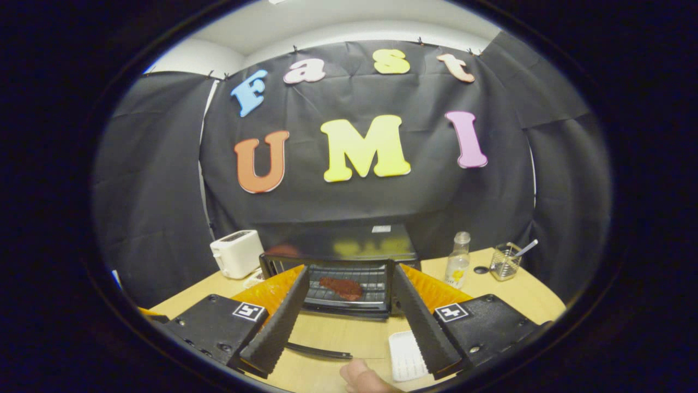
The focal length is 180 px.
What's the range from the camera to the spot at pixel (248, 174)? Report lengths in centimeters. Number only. 74.3
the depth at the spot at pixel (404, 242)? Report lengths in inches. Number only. 14.6
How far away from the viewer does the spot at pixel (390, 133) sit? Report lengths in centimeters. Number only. 70.0
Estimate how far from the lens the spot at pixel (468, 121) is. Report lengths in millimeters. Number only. 627
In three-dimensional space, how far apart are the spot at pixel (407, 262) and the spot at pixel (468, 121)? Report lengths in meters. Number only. 0.813
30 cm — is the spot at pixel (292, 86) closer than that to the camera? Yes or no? no
